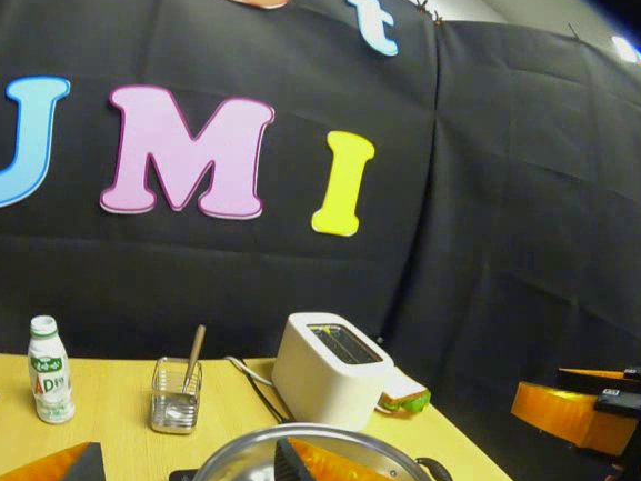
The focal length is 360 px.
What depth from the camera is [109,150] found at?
1.968 ft

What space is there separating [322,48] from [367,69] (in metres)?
0.15

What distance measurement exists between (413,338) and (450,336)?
126mm

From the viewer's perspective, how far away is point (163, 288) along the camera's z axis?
71.6 centimetres

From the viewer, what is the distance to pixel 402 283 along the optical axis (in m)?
1.11

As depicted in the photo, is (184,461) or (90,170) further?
(90,170)

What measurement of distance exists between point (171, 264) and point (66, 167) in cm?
33.2

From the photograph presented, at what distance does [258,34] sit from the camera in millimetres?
730

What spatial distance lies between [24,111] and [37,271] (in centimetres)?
38.8

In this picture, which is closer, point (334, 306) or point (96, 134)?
point (96, 134)

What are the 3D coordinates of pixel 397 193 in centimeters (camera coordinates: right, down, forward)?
(22.9, -15.3, 101.9)

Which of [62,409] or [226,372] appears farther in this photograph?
[226,372]

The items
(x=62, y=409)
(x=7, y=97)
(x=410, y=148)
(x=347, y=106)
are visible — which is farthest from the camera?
(x=410, y=148)

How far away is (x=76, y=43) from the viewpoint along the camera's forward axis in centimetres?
50.7

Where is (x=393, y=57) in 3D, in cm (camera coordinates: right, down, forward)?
(28.2, -62.5, 95.1)

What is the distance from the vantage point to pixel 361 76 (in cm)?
89.8

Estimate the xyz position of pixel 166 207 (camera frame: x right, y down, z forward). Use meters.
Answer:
(-0.316, -0.085, 0.690)

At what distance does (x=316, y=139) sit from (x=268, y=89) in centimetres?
17.7

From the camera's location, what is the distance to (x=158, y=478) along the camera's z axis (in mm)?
332

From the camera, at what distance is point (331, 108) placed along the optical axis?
86.1cm

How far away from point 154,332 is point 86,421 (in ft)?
1.12

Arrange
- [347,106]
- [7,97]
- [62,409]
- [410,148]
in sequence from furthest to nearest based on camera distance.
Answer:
[410,148] → [347,106] → [7,97] → [62,409]

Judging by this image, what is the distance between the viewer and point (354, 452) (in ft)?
1.14
